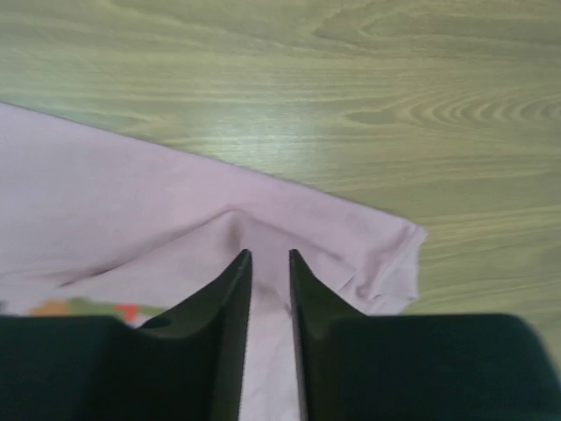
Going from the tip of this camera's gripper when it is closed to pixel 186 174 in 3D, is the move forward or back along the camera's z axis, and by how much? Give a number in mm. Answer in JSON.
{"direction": "forward", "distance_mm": 79}

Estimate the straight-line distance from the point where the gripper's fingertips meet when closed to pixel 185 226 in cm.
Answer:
10.4

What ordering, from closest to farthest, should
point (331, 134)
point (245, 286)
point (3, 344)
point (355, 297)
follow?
point (3, 344)
point (245, 286)
point (331, 134)
point (355, 297)

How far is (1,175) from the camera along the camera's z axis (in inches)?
7.76

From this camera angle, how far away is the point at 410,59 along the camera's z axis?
10.56 inches

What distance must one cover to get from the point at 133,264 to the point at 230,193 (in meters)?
0.079

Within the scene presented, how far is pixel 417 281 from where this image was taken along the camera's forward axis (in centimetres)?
30.1

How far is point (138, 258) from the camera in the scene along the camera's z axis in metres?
0.227

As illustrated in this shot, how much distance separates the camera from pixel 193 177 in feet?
0.753

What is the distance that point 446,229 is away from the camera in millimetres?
302

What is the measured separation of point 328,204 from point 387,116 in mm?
85

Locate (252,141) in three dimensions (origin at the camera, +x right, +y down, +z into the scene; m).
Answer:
(-0.022, -0.049, 0.240)

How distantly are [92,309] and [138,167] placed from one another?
98 millimetres

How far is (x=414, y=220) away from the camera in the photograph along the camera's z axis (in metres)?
0.290

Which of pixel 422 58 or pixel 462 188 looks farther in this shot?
pixel 462 188

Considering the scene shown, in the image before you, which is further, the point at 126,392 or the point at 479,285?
the point at 479,285

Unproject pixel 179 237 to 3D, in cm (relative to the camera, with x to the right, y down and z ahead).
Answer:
(-7.0, 1.7, 23.3)

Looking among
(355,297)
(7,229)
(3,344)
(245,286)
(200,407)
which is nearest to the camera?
(3,344)

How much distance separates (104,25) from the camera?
0.204 metres

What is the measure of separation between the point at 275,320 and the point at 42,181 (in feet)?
0.598

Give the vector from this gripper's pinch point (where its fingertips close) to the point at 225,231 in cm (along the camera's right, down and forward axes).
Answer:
(-3.4, -0.6, 9.3)

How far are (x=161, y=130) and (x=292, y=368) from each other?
0.206m

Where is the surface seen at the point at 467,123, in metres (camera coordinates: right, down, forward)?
(0.159, -0.077, 0.293)

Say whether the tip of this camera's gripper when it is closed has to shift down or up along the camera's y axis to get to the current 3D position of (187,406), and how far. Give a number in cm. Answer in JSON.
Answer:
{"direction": "down", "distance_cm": 1.7}

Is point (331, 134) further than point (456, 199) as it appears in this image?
No

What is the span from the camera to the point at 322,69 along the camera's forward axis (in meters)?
0.248

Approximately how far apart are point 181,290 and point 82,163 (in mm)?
103
